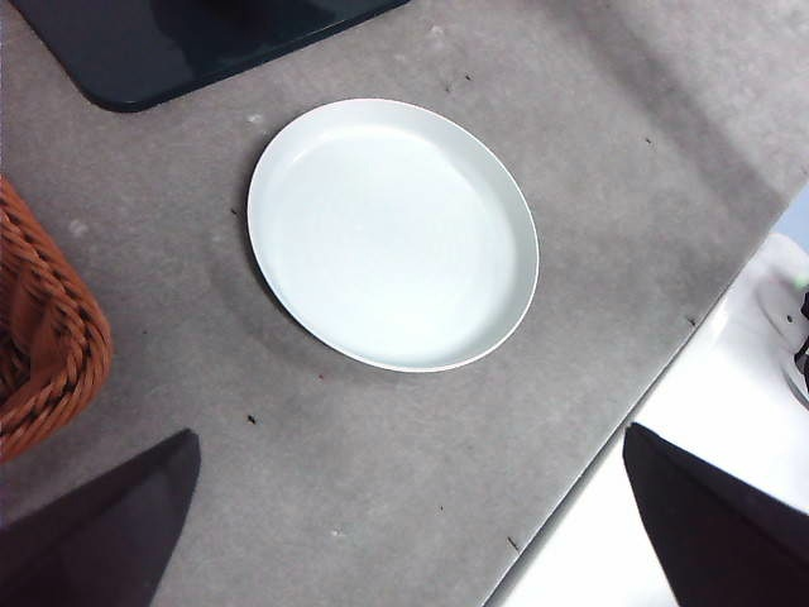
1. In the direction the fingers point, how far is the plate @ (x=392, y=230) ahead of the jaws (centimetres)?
25.6 centimetres more.
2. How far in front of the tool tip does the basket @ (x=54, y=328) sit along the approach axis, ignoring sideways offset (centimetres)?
The basket @ (x=54, y=328): 10.9 centimetres.
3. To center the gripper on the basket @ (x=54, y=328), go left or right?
Left, judging by the image.
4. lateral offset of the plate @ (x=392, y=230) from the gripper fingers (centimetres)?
Roughly 1.5 centimetres left.
